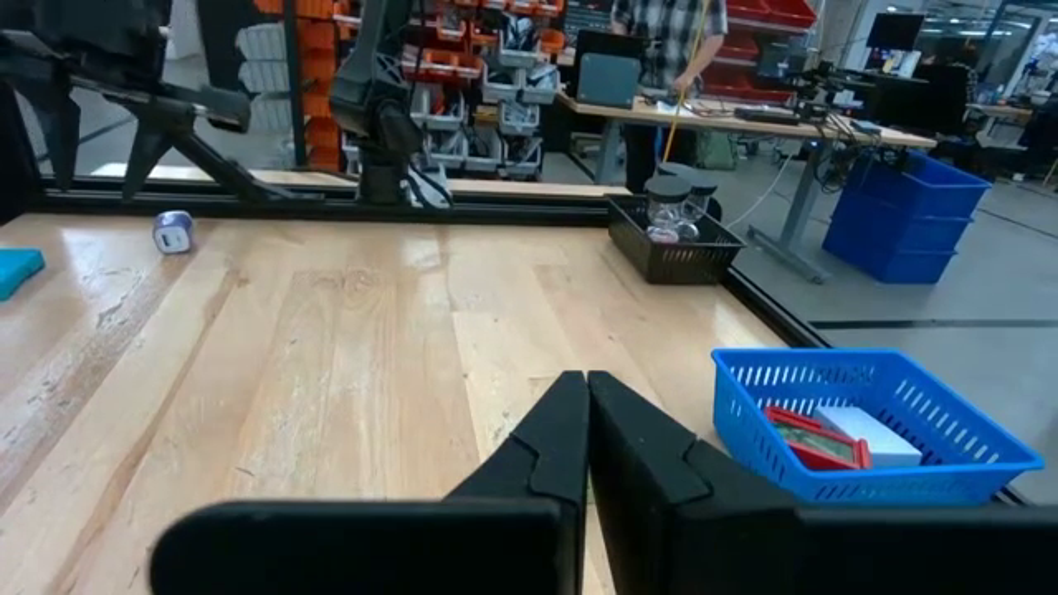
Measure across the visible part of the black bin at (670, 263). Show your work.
Real size ≈ 14.9 cm
Opposite edges: (609, 228), (729, 265)
Size in the image = √((729 − 609)² + (265 − 228)²) = 126 px
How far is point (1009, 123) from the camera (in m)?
4.754
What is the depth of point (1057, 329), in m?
2.603
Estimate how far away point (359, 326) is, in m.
0.436
